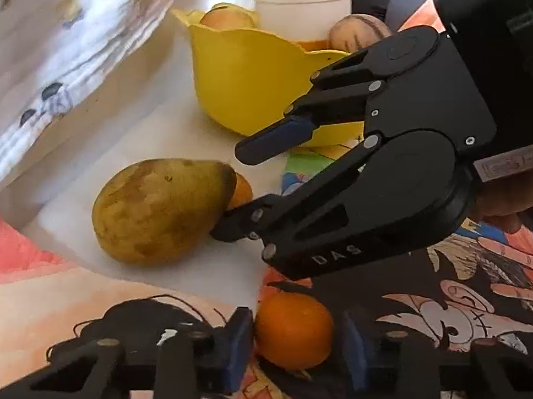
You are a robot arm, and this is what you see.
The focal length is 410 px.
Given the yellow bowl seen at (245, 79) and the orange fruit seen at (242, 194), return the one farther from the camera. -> The yellow bowl is further.
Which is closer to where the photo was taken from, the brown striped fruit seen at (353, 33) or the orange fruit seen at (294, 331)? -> I'd say the orange fruit.
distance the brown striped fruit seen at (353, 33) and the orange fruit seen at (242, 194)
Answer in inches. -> Close to 5.8 inches.
